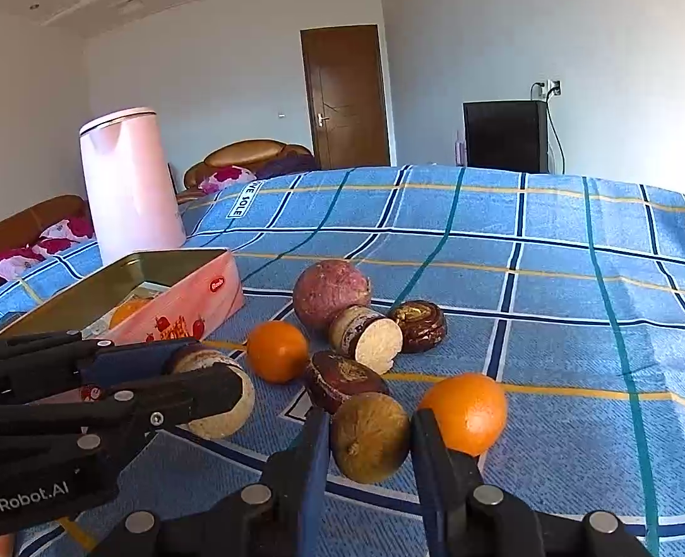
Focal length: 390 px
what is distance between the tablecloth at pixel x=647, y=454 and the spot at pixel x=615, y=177 The straight-line distance between the tablecloth at pixel x=647, y=454 and the spot at pixel x=615, y=177 is 146.7 cm.
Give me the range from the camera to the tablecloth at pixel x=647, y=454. From where the picture was taken, the tablecloth at pixel x=647, y=454 is about 11.6 cm away.
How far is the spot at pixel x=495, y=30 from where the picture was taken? Looking through the camera, the spot at pixel x=495, y=30 is about 174.4 cm away.
